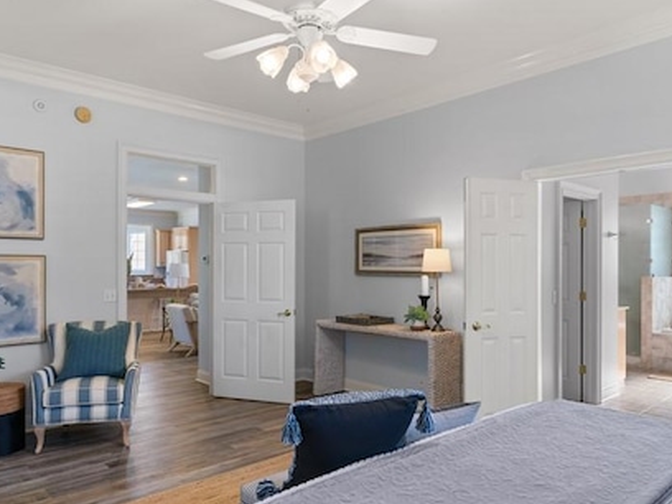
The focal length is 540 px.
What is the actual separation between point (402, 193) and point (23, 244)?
338 cm

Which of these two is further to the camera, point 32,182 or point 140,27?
point 32,182

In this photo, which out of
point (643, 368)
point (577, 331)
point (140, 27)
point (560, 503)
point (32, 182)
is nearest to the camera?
point (560, 503)

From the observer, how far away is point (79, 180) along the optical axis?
182 inches

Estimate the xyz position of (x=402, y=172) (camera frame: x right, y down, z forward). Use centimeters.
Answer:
(65, -77, 529)

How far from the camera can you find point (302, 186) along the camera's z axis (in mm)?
6370

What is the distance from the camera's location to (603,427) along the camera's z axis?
2241 mm

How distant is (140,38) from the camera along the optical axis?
3.85m

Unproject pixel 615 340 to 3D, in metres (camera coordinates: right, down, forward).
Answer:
(2.91, 0.93, 5.62)

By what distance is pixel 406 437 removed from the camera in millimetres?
1986

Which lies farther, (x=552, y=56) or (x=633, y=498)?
(x=552, y=56)

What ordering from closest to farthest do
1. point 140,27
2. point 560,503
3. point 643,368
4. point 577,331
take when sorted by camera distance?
point 560,503 → point 140,27 → point 577,331 → point 643,368

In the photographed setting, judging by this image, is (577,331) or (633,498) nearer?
(633,498)

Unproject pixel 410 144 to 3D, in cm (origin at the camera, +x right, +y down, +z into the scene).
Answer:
(71, -103, 521)

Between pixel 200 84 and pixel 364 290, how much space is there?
256cm

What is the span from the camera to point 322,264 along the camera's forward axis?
6150 millimetres

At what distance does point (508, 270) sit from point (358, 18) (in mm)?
2173

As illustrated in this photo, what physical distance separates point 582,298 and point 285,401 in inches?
123

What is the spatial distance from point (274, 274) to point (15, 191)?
2.34 metres

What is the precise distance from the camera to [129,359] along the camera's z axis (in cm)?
428

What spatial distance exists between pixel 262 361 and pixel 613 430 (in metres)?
3.65

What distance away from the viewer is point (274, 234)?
5.38 m

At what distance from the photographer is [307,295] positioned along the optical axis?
6.32 meters
